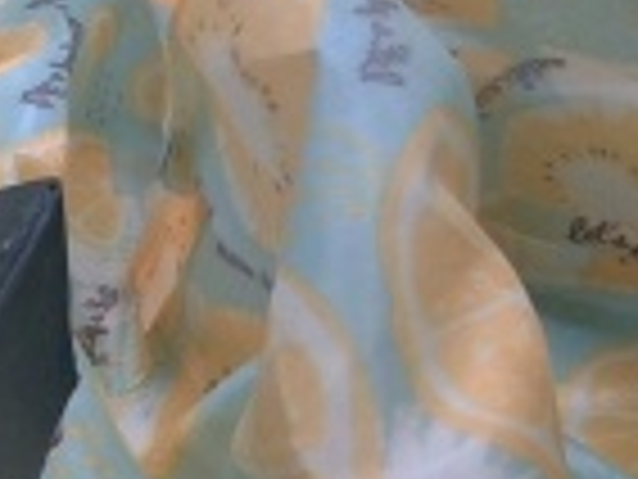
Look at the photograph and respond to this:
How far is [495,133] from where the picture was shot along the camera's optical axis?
0.612ft

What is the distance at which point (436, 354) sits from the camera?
4.05 inches

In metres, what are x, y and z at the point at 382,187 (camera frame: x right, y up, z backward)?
(0.007, 0.006, -0.109)

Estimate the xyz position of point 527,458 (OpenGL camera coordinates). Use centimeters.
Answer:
(2.0, -2.1, -9.6)

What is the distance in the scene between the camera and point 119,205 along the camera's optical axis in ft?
0.595

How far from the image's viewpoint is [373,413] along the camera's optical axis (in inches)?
3.95

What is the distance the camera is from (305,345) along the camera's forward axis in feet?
0.342

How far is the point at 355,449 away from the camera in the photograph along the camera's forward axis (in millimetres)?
99

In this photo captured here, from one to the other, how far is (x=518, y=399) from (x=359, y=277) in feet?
0.067

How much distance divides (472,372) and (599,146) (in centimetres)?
8.8

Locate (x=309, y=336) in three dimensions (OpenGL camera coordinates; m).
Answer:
(-0.001, -0.010, -0.105)

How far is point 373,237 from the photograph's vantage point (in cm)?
10.7

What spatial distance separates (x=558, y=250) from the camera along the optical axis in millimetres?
189

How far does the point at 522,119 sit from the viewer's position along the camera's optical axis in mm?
182

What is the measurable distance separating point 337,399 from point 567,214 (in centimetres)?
9.7
